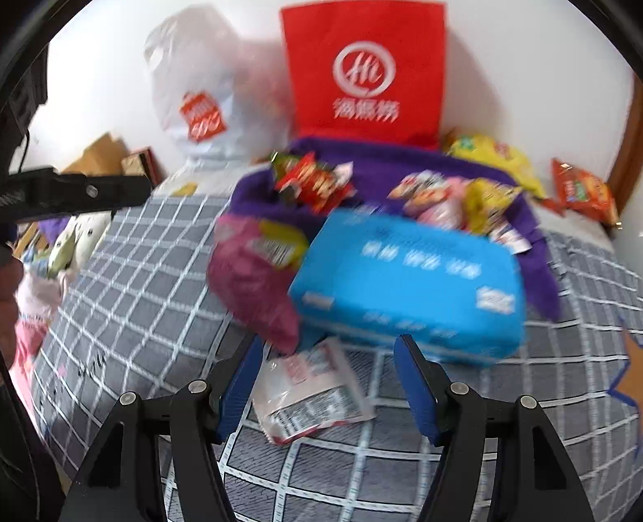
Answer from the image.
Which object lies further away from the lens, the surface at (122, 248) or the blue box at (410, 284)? the surface at (122, 248)
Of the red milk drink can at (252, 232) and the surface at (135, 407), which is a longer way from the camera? I can't spot any red milk drink can.
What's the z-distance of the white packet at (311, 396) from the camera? 141 mm
